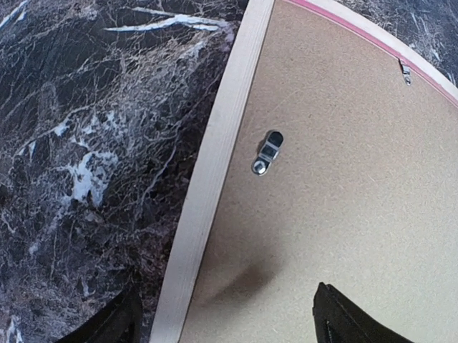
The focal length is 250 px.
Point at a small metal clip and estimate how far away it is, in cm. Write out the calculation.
Location: (268, 153)
Opposite edges: (257, 175), (278, 131)
Apparent span = sqrt((278 - 257)**2 + (175 - 131)**2) = 49 px
Real span ~ 2.5 cm
Distance = focal length * real span / apparent span = 250 * 2.5 / 49 = 12.8 cm
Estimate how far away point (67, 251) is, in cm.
11.4
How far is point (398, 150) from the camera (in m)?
0.13
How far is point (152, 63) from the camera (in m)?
0.13
